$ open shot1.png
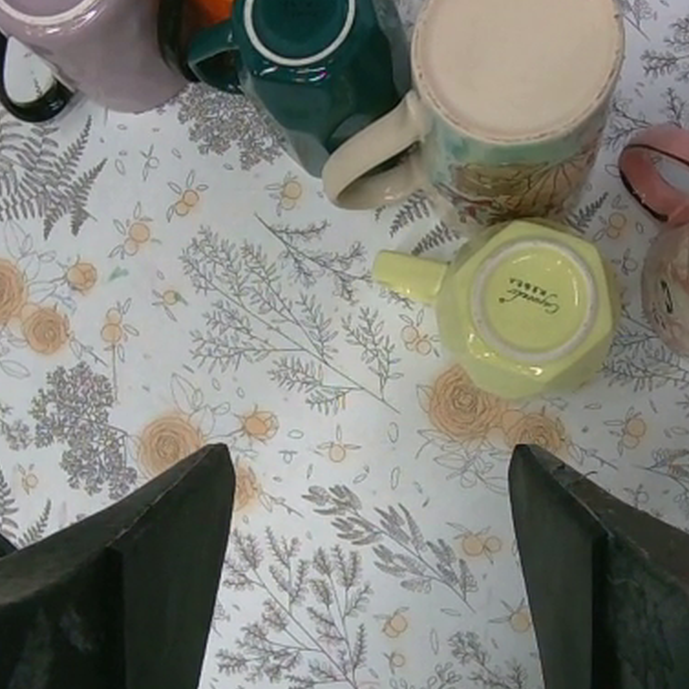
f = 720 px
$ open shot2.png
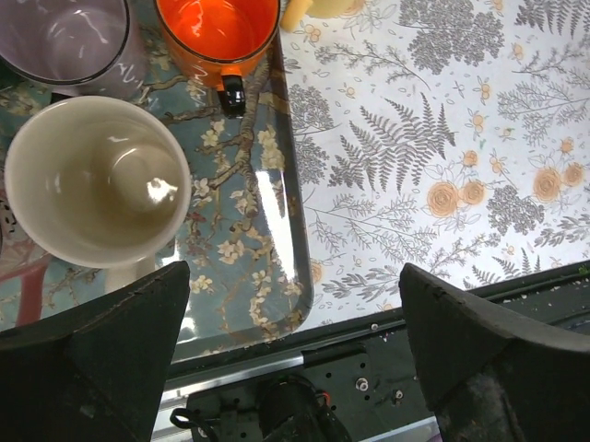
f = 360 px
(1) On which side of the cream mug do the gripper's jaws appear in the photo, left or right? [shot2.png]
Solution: right
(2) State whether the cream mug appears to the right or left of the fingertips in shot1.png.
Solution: right
